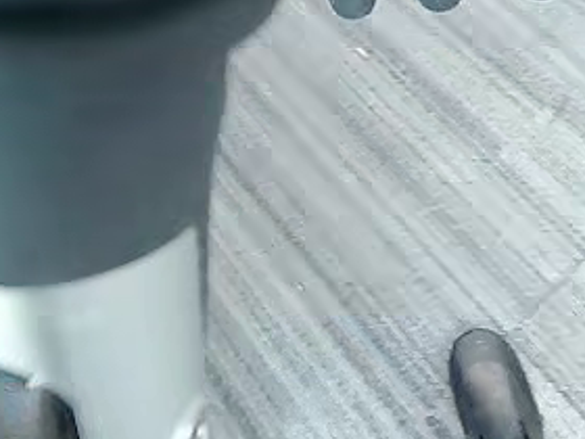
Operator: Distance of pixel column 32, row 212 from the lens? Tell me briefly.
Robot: The camera sees pixel column 32, row 212 at a depth of 0.066 m.
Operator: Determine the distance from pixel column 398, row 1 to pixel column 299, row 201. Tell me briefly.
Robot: The distance from pixel column 398, row 1 to pixel column 299, row 201 is 0.235 m.
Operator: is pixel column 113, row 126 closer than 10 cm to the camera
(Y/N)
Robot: Y
